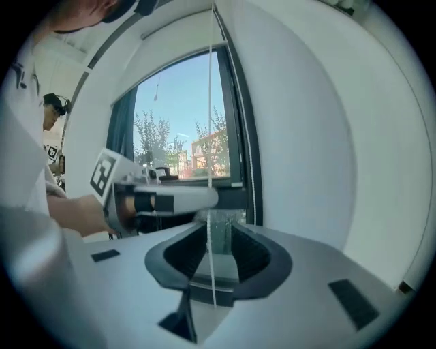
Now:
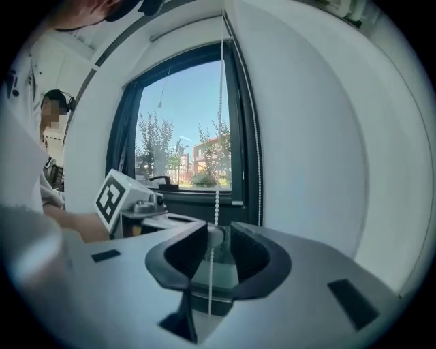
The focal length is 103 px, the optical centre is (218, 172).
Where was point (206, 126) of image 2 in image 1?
[203, 121]
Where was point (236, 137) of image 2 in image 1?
[232, 127]
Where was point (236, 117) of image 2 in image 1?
[231, 109]
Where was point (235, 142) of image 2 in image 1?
[231, 132]
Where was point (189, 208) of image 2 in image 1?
hidden
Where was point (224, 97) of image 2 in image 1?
[218, 91]
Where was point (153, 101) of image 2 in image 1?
[148, 98]
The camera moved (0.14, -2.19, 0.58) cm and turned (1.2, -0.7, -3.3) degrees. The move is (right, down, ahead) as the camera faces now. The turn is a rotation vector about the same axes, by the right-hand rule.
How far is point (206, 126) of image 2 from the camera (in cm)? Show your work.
Match in image 1: (203, 121)
Lens distortion: small
With the camera's turn undone = (203, 121) rotated by (-1.2, 0.7, 3.3) degrees = (207, 123)
Disparity in y = 123 - 126 = -3 px, too small to triangulate
Depth ~ 41.8 cm
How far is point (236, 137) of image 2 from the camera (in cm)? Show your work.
Match in image 1: (232, 127)
Lens distortion: small
With the camera's turn undone = (232, 127) rotated by (-1.2, 0.7, 3.3) degrees = (236, 130)
Disparity in y = 130 - 137 = -7 px, too small to triangulate
Depth ~ 29.3 cm
